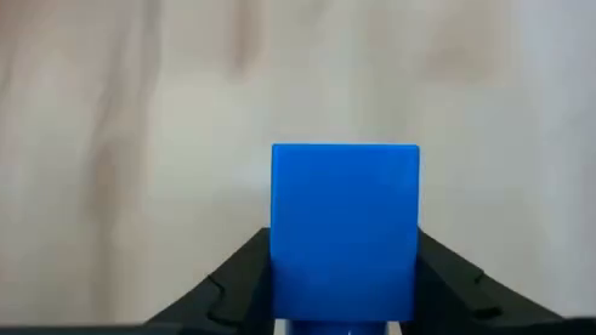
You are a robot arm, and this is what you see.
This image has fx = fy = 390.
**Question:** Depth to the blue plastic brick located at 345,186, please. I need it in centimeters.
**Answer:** It's about 8.2 centimeters away.

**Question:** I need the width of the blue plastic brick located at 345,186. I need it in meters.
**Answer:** Probably around 0.031 meters.

